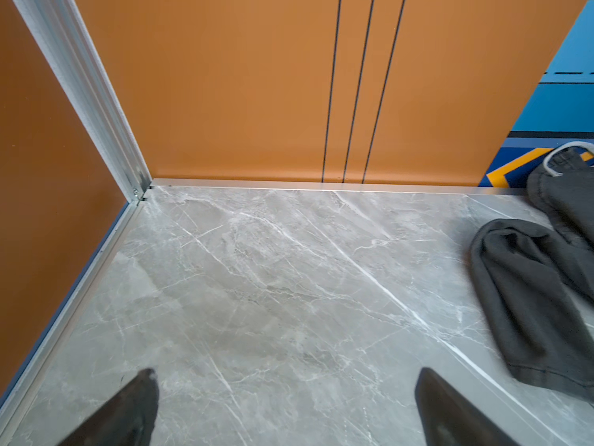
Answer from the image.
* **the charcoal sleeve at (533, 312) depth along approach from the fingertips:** 0.144 metres
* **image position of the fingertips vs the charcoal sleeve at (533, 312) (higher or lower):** Lower
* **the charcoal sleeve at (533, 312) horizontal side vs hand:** Right
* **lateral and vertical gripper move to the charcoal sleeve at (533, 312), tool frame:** Right 0.254 metres, down 0.102 metres
